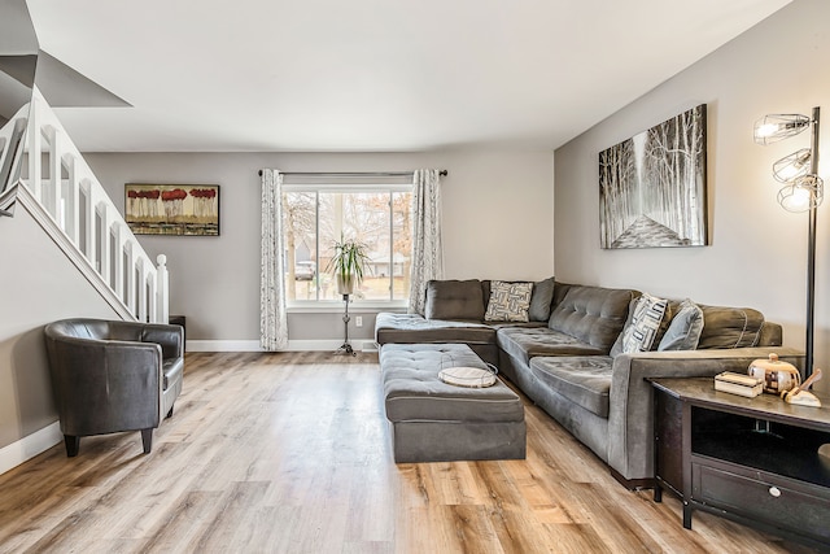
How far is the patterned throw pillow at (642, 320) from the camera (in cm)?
297.1
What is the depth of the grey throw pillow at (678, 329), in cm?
252.9
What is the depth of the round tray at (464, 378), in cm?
282.2
